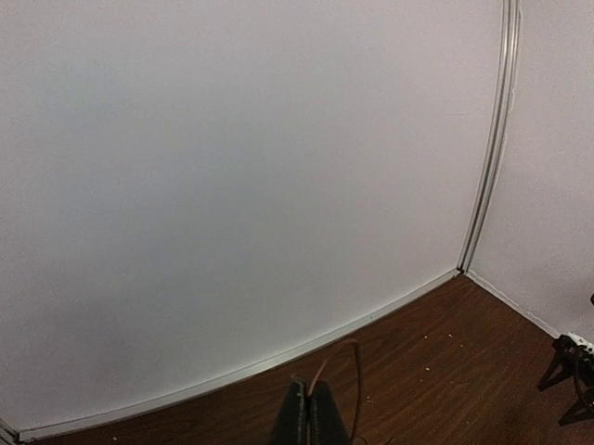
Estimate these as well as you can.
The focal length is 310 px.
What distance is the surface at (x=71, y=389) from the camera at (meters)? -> I'd estimate 0.377 m.
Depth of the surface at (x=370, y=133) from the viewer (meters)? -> About 0.469 m.
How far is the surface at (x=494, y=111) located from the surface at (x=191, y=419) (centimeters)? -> That's roughly 91.2 cm.
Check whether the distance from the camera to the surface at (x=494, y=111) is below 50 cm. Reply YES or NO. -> NO.
